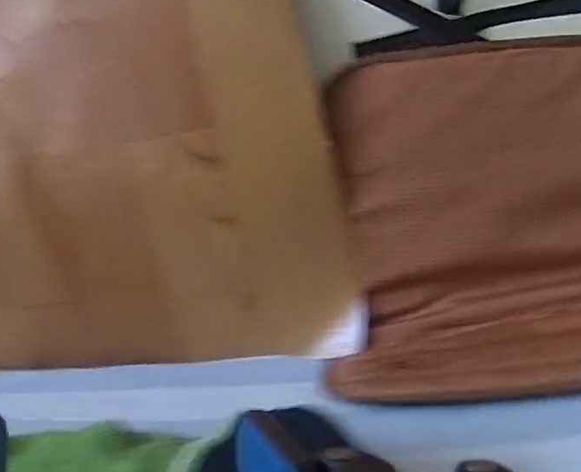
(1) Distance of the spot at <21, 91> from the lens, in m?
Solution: 0.552 meters
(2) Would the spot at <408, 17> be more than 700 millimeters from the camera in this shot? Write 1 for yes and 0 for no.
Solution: 0
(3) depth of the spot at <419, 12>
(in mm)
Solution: 495 millimeters
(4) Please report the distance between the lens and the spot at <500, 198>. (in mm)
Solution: 507 millimeters
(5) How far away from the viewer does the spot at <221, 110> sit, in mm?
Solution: 535 millimeters
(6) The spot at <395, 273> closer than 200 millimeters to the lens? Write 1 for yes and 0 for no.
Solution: 0
